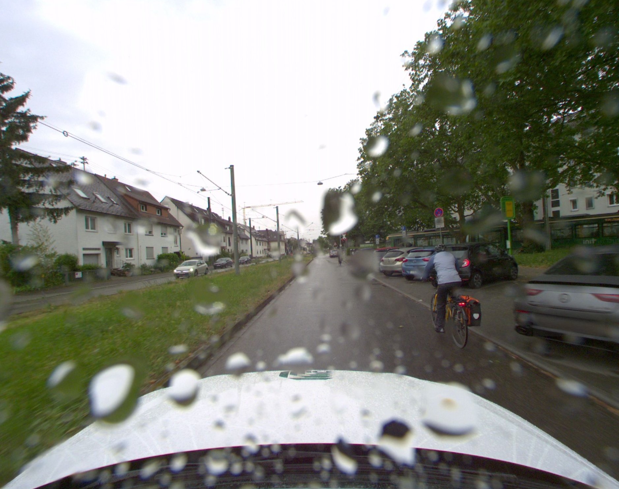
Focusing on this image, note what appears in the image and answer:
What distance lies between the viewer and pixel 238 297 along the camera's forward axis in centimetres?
935

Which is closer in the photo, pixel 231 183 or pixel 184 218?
pixel 231 183

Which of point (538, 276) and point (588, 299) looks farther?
point (538, 276)

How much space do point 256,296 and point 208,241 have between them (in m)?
52.8

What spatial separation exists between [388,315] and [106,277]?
27.3m

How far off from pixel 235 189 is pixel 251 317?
13.8 metres

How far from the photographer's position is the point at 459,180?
101 feet

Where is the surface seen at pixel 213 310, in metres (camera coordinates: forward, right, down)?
(7.22, -2.22, 1.49)

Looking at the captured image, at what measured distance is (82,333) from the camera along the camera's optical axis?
5.22m

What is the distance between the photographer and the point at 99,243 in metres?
30.3

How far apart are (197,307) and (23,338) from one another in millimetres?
3246

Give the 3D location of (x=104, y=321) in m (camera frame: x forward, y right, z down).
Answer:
(6.37, -4.19, 1.55)

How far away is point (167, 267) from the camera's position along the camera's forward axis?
125 ft

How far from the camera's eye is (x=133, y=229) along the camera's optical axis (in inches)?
1416

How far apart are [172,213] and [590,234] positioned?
5600cm

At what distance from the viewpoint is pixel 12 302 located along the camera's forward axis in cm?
1547

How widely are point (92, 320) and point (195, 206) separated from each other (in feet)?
217

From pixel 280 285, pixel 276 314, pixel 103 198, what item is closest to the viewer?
pixel 276 314

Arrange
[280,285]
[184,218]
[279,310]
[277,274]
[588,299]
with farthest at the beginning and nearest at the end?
[184,218]
[277,274]
[280,285]
[279,310]
[588,299]

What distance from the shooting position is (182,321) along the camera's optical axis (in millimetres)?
6128

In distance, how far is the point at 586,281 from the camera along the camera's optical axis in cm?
403

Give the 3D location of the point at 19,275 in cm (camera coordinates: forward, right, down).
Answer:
(2022, -1893, 199)

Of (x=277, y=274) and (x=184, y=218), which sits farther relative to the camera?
(x=184, y=218)
